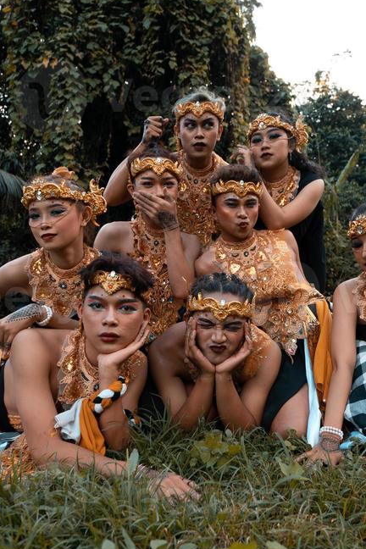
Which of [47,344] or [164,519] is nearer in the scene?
[164,519]

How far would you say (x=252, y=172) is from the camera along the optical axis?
11.5 feet

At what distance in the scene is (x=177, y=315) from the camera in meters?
3.64

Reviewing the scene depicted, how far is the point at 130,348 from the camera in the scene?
268cm

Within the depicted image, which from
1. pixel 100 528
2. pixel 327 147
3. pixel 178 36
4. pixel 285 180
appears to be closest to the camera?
pixel 100 528

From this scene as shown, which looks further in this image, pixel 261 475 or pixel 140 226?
pixel 140 226

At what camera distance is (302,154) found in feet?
14.0

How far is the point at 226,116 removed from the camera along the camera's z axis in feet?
34.0

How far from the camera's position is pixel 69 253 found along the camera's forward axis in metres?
3.37

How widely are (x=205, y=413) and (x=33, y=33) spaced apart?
8927mm

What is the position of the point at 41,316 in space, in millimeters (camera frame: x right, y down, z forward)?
(-789, 237, 3101)

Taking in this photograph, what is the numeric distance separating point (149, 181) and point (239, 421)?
1567mm

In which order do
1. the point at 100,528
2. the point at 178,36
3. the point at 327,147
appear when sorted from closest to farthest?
the point at 100,528 < the point at 178,36 < the point at 327,147

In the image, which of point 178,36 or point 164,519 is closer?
point 164,519

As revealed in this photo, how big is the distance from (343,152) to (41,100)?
14091mm

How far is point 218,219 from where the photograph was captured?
3.58 m

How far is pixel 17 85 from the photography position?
32.5ft

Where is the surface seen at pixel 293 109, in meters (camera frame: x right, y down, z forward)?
(2.78, -4.11, 13.97)

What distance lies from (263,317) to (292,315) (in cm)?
19

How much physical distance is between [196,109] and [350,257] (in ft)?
29.4

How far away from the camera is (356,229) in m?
3.16

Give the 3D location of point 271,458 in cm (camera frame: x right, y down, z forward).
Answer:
(45, 95, 276)

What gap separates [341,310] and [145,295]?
120 cm
